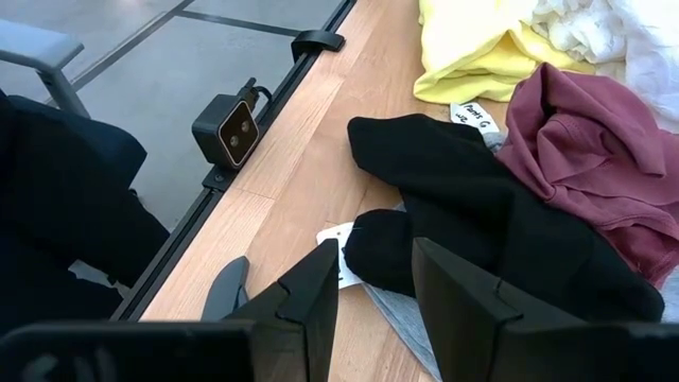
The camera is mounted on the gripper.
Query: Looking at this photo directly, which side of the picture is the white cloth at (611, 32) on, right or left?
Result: Right
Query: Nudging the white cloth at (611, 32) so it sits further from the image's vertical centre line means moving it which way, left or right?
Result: Right
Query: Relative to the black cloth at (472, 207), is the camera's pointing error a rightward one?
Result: No
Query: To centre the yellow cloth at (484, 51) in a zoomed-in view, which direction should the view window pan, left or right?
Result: Right
